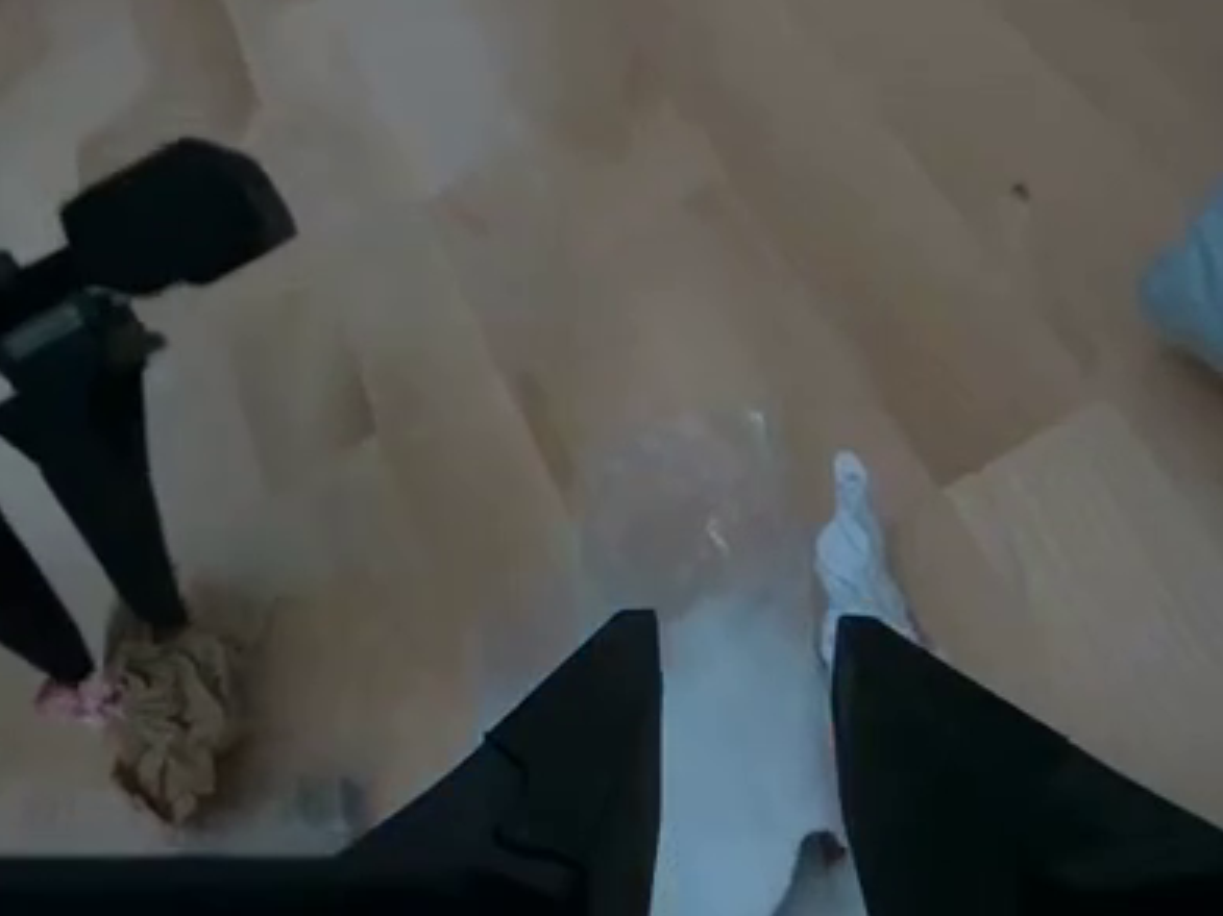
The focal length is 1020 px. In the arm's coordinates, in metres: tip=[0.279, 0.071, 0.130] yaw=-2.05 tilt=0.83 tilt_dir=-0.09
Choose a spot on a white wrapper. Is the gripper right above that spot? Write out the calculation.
White wrapper: pixel (708, 833)
Where the gripper would land: (921, 792)
Error right in the picture ~ -0.041 m
Error up in the picture ~ -0.009 m
Picture right, in the arm's axes = (cos(yaw), sin(yaw)) = (cos(-2.05), sin(-2.05)) = (-0.461, -0.887)
Picture up, in the arm's axes = (-sin(yaw), cos(yaw)) = (0.887, -0.461)
Move = error right * picture right + error up * picture up = -0.041 * (-0.461, -0.887) + (-0.009) * (0.887, -0.461) = (0.011, 0.041) m
Goal = tip + move = (0.279, 0.071) + (0.011, 0.041) = (0.290, 0.112) m
Length of the move = sqrt(0.011**2 + 0.041**2) = 0.042 m
Lined up (within 0.02 m)? 0.042 >= 0.02, so no
